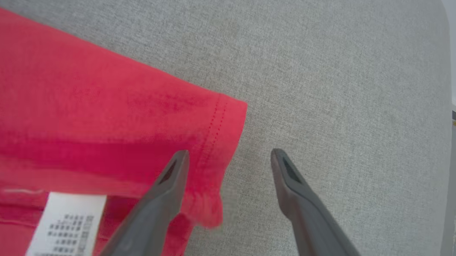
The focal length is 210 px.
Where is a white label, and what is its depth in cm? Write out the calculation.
Pixel: (60, 247)
Edge pixels: (38, 225), (95, 239)
Span in pixels = √((95 - 38)² + (239 - 225)²) = 59 px
Real span ≈ 2.9 cm
Distance = focal length · real span / span in pixels = 210 · 2.9 / 59 = 10.3 cm
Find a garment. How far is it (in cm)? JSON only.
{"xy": [81, 119], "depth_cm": 11.5}
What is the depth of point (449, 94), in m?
0.246
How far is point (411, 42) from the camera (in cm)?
21.9
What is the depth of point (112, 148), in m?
0.120
